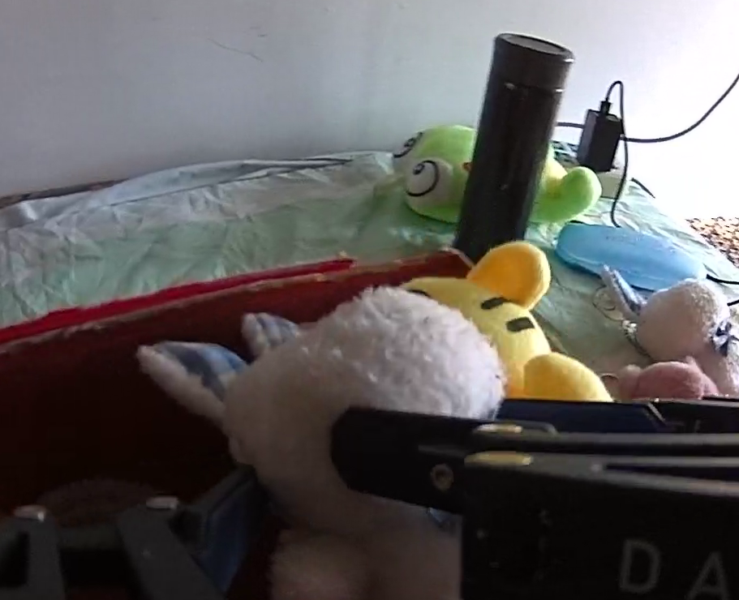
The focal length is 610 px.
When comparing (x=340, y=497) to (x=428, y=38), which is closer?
(x=340, y=497)

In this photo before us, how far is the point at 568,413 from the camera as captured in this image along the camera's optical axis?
0.132 m

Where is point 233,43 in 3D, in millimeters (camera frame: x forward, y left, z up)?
(548, 136, 253)

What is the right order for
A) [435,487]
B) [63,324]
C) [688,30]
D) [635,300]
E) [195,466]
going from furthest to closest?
1. [688,30]
2. [635,300]
3. [195,466]
4. [63,324]
5. [435,487]

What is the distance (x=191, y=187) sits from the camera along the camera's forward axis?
553 millimetres

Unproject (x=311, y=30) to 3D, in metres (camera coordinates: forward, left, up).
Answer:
(0.572, 0.062, 0.275)

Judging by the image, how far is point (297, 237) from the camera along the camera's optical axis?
0.511 m

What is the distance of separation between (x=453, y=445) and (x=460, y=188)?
436mm

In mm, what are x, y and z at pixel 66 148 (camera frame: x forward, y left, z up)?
(536, 303, 153)

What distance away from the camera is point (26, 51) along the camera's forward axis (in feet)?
1.519

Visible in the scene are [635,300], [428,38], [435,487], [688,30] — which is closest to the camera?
[435,487]

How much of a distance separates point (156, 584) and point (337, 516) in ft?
0.182

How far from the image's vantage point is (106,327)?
0.698 feet

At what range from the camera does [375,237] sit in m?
0.530

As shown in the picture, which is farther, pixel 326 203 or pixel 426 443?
pixel 326 203

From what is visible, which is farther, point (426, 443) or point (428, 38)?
point (428, 38)

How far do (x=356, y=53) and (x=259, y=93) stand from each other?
0.111 m

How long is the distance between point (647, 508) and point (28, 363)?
0.215 meters

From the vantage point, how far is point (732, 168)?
0.993 m

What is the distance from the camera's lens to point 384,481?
0.110 meters

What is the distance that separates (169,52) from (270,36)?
10.2cm

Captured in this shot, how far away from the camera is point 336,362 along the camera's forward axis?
12.7 cm

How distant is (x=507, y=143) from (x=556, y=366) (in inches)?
11.10
